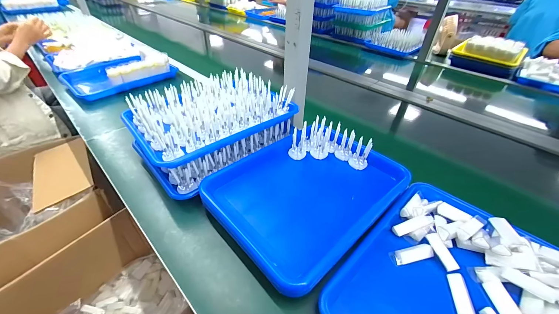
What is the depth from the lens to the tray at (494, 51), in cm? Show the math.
Edges: (461, 42), (525, 57)
Physical size parallel to the image plane ~ 27.9 cm
Apparent size = sqrt((525 - 461)**2 + (57 - 42)**2) = 66 px
Focal length ~ 250 px
Depth = focal length * physical size / apparent size = 250 * 27.9 / 66 = 105.7 cm
